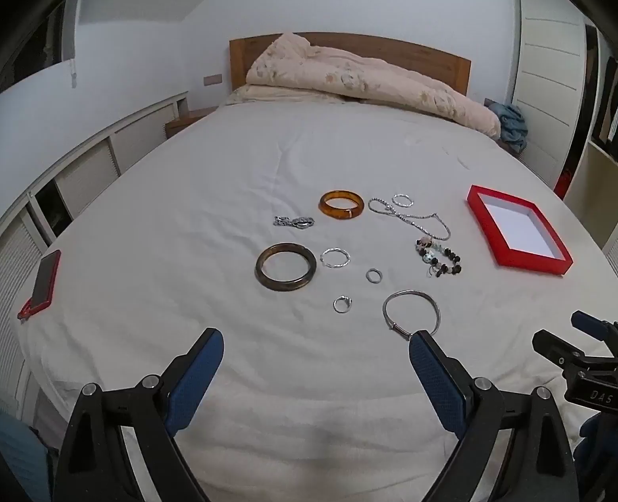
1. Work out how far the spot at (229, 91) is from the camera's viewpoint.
roughly 1.598 m
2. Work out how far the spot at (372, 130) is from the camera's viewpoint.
roughly 0.769 m
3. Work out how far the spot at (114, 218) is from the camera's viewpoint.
roughly 0.398 m
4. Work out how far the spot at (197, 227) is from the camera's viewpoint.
roughly 0.359 m
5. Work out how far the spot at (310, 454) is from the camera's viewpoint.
roughly 0.145 m
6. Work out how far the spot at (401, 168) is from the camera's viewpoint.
roughly 0.528 m
